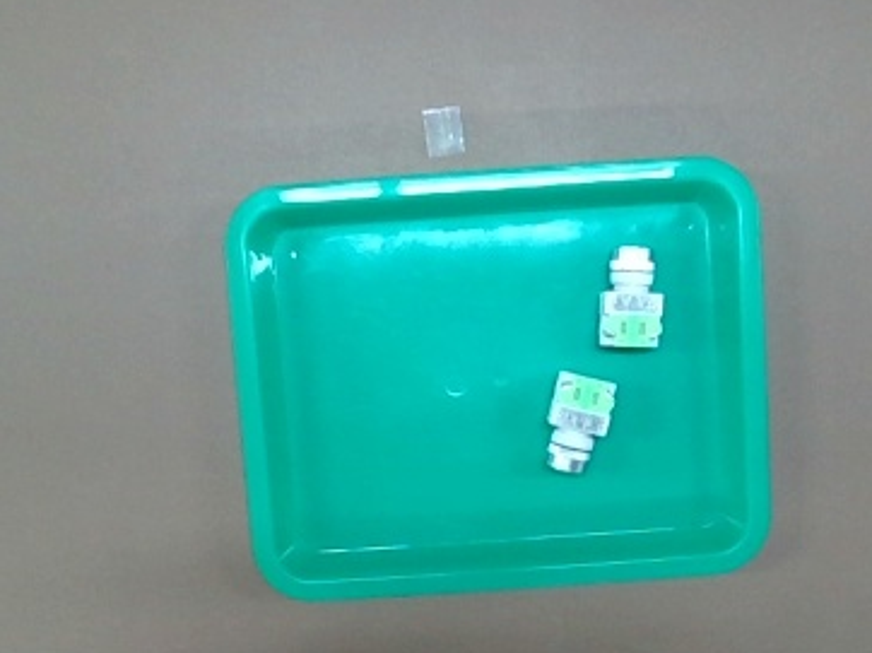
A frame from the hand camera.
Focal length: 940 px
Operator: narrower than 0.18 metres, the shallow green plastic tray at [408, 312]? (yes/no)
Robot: no
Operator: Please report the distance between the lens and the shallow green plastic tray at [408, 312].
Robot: 0.611 metres
